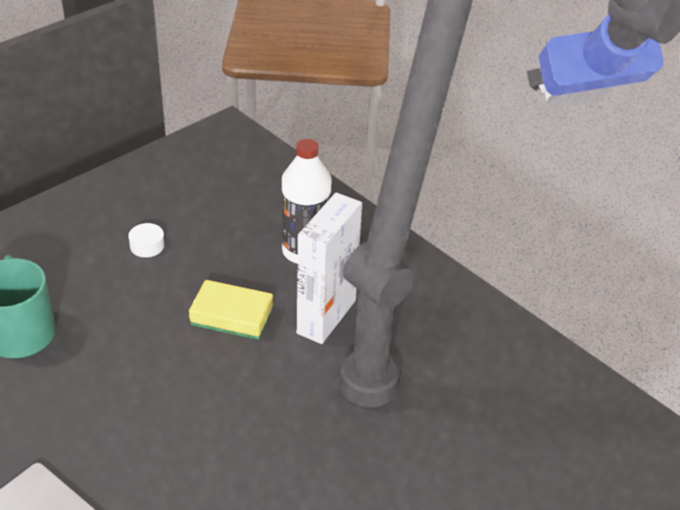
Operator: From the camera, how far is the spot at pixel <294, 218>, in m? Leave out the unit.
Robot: 1.43
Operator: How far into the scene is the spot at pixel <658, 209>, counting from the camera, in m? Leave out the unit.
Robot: 3.05
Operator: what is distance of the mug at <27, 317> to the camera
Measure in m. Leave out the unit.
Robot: 1.29
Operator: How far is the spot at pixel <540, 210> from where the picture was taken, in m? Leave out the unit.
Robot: 3.03
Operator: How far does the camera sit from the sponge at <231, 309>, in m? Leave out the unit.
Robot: 1.37
